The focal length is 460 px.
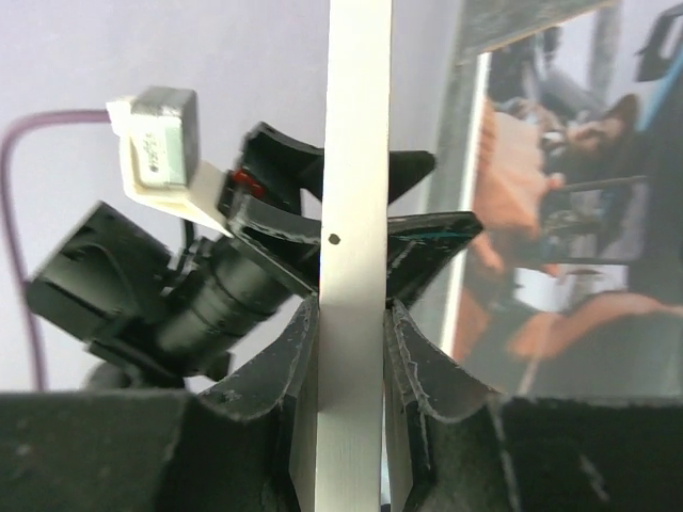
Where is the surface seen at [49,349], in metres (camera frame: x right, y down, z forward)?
(-0.345, 0.110, 0.554)

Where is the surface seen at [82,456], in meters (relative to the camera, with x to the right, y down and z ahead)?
(-0.020, 0.015, 0.035)

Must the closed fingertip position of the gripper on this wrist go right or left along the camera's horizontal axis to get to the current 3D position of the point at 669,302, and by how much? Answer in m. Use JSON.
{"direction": "right", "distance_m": 0.233}

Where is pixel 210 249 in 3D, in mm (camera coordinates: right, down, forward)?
(-78, -4, 279)

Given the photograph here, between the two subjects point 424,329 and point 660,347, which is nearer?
point 424,329

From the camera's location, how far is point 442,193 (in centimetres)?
58.1

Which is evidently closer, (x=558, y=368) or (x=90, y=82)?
(x=558, y=368)

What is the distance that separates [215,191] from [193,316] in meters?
0.079

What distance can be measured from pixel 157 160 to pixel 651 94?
0.357 m

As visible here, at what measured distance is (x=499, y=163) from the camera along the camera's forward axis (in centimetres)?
49.1

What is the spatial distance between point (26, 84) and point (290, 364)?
21.35 inches

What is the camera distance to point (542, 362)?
1.376 feet

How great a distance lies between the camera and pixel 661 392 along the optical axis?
1.057ft

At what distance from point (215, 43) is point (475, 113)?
0.317m

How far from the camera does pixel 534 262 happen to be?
0.439 meters

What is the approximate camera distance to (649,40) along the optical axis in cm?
34.9

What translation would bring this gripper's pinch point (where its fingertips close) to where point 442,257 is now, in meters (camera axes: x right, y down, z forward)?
(0.048, -0.016, 0.088)

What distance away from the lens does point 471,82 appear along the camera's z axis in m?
0.546

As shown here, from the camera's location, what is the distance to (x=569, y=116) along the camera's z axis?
413mm

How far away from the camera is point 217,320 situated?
0.908 feet

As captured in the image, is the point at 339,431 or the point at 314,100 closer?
the point at 339,431

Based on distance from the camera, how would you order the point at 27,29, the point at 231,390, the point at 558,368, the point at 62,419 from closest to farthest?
1. the point at 62,419
2. the point at 231,390
3. the point at 558,368
4. the point at 27,29

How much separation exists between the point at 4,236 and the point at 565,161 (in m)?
0.581

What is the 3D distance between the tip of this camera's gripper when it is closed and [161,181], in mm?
128

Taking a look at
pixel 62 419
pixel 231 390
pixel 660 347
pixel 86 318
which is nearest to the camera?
pixel 62 419

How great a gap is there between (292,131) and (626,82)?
1.256 ft

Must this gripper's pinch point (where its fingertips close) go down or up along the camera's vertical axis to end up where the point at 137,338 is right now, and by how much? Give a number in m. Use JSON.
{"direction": "down", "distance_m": 0.034}
